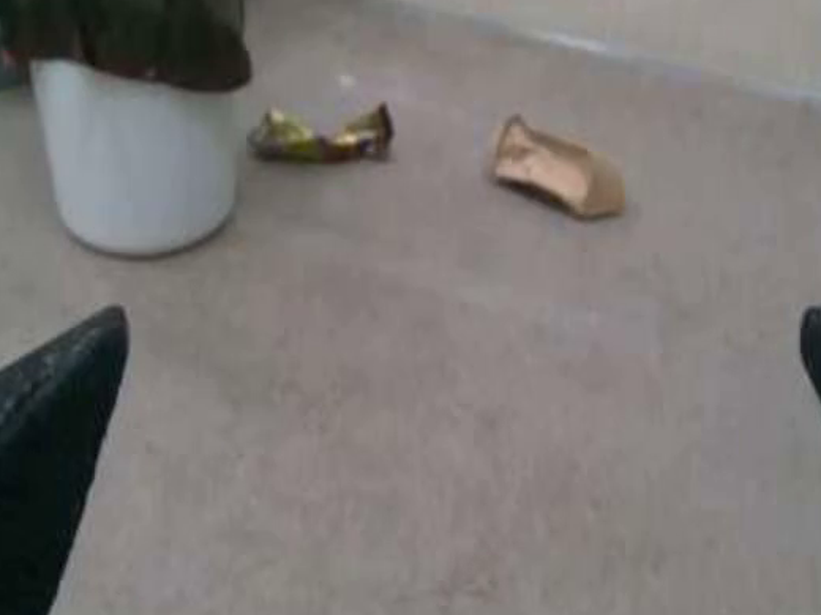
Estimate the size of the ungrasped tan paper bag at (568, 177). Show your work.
Real span: about 18.9 cm
Opposite edges: (496, 143), (625, 204)
Span in pixels = sqrt((625 - 496)^2 + (204 - 143)^2) = 143 px
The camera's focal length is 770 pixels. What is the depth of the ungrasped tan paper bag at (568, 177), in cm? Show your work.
Distance from the camera = focal length * real span / span in pixels = 770 * 18.9 / 143 = 101.8 cm
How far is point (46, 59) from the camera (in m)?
0.771
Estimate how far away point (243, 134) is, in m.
1.137
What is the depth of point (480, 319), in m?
0.840
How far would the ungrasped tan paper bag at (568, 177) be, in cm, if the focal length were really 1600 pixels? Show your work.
Distance from the camera = focal length * real span / span in pixels = 1600 * 18.9 / 143 = 211.5 cm
